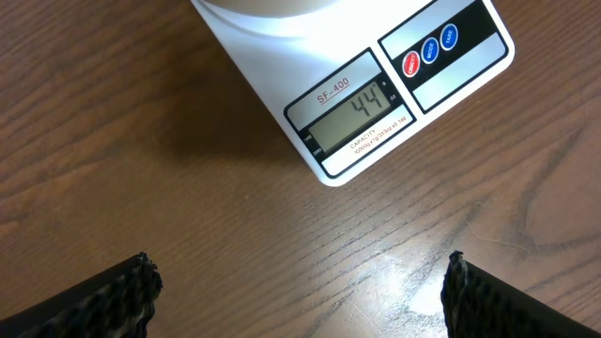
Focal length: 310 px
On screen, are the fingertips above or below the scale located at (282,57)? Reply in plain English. In the image, the fingertips are below the scale located at (282,57).
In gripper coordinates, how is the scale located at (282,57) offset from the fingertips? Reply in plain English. 12 mm left, 51 mm up and 128 mm forward to get there.
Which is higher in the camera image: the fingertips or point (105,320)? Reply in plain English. The fingertips are higher in the camera image.
